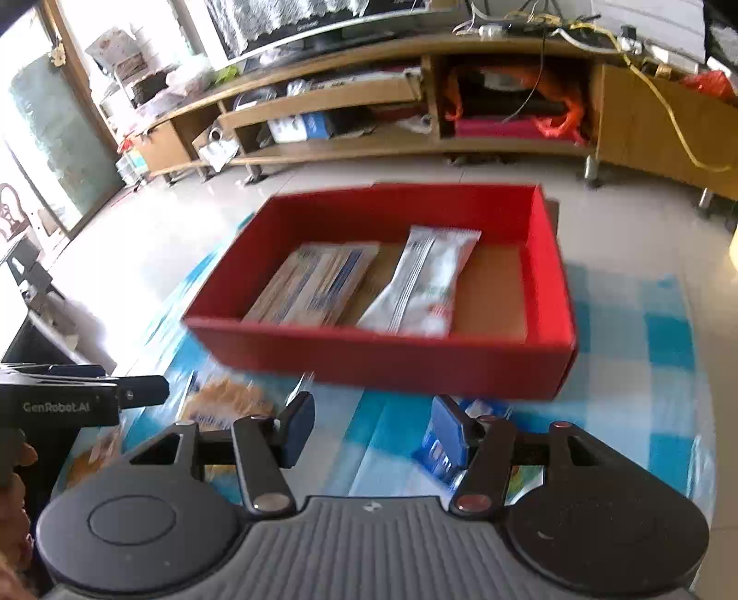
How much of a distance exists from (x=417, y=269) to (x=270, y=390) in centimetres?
15.7

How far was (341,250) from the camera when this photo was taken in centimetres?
33.6

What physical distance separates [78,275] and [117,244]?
0.323m

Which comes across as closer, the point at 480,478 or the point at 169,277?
the point at 480,478

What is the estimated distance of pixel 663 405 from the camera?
182 millimetres

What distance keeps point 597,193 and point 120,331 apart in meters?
1.420

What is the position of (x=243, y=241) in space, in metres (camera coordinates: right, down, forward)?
(-0.124, -0.078, 0.309)

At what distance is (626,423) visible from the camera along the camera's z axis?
0.610 ft

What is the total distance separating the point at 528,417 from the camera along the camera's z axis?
21.1cm

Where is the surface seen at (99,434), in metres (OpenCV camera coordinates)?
(-0.299, 0.123, 0.274)

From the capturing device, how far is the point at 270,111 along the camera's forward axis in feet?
2.718

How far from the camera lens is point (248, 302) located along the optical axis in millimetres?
316

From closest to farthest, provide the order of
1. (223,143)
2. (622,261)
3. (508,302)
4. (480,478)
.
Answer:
1. (480,478)
2. (508,302)
3. (622,261)
4. (223,143)

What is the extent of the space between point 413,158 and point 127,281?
1.079 m

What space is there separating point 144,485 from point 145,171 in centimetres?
228.7

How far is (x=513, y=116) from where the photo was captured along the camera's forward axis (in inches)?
26.17

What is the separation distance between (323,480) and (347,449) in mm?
28

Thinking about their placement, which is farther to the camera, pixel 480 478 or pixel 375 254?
pixel 375 254

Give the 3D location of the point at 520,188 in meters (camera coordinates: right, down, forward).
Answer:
(0.134, -0.121, 0.277)

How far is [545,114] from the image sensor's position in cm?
62.5

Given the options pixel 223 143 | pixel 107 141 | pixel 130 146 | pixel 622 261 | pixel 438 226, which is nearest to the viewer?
pixel 438 226

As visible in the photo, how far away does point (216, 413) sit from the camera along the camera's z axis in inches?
9.14

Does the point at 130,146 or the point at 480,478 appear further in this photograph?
the point at 130,146
